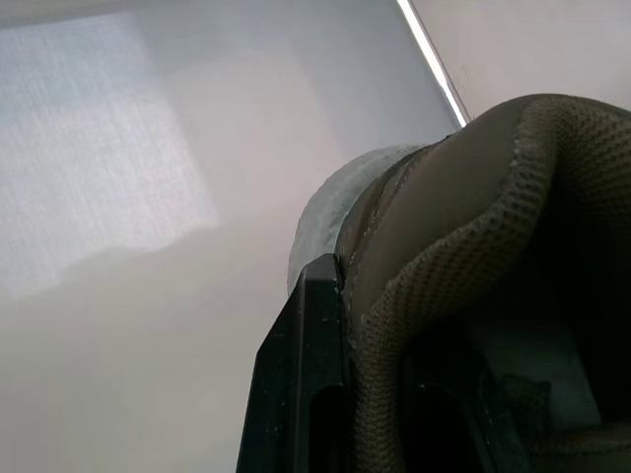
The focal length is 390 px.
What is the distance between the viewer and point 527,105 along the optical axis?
0.200 ft

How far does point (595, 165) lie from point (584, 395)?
0.047 meters

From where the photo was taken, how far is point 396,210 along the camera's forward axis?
6.6 centimetres

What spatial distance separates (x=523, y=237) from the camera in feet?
0.179

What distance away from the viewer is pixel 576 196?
6.5 centimetres

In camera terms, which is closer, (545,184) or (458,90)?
(545,184)

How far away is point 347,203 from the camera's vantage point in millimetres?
111

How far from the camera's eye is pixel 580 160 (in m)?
0.062

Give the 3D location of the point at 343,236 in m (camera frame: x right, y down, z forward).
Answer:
(0.007, -0.001, 0.099)

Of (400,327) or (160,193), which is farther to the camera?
(160,193)

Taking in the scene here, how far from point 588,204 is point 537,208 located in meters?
0.017

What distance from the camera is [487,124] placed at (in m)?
0.062

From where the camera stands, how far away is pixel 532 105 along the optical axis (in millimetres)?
61

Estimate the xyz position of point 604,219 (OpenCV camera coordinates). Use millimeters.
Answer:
(47, -3, 63)

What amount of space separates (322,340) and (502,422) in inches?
1.11

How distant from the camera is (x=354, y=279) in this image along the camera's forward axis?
6.9 cm

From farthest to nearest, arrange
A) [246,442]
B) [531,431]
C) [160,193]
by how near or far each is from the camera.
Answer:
[160,193], [531,431], [246,442]

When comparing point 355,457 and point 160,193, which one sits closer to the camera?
point 355,457

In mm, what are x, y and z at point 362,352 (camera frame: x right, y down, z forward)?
(7, 18, 61)

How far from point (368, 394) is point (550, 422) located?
42mm

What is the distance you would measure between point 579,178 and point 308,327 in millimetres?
51

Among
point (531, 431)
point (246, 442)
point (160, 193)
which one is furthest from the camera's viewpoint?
point (160, 193)
